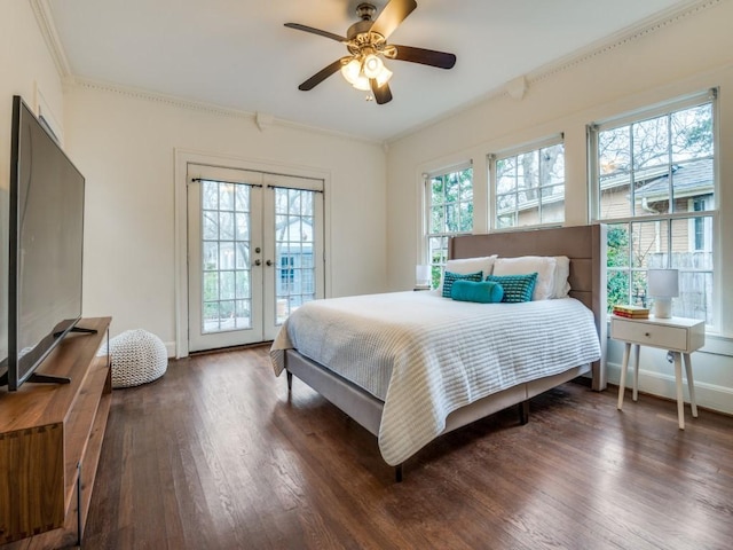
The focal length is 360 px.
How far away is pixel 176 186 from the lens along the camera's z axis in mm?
3697

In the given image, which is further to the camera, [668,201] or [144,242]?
[144,242]

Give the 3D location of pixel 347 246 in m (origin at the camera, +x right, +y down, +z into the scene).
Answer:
(-0.26, -0.38, 4.87)

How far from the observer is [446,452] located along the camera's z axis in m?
1.93

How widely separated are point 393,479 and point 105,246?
3.36 metres

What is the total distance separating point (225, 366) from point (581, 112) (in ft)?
12.7

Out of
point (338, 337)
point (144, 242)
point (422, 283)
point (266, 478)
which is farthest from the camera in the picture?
point (422, 283)

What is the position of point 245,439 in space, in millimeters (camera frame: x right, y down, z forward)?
(-694, 944, 2051)

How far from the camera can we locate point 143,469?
69.4 inches

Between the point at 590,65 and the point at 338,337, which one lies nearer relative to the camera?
the point at 338,337

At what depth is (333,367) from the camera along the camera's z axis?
211 centimetres

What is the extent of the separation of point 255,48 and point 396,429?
2927 mm

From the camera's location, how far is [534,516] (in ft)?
4.71

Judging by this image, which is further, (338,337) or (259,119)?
(259,119)

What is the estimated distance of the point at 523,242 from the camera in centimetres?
325

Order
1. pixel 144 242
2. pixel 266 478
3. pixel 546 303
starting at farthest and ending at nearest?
pixel 144 242
pixel 546 303
pixel 266 478

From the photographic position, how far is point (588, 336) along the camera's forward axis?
2551mm

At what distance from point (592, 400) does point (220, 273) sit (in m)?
3.67

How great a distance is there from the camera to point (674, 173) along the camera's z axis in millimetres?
2590

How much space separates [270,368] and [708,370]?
3.34m

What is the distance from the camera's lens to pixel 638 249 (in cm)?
278

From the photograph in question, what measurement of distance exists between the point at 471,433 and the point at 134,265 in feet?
11.2

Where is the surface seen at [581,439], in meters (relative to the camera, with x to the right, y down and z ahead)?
(1.22, 0.94, 2.04)
